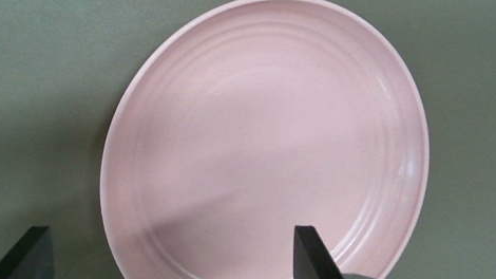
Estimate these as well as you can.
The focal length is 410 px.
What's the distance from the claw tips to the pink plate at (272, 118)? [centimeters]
It measures 10.4 centimeters.
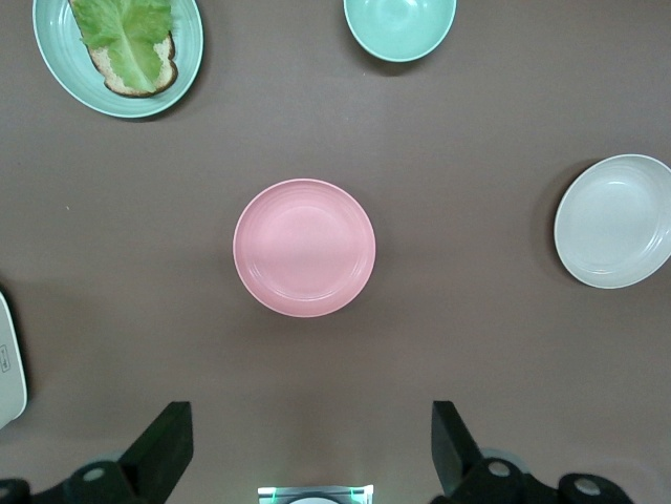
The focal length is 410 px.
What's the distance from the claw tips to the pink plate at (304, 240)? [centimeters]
It measures 43.0 centimeters.
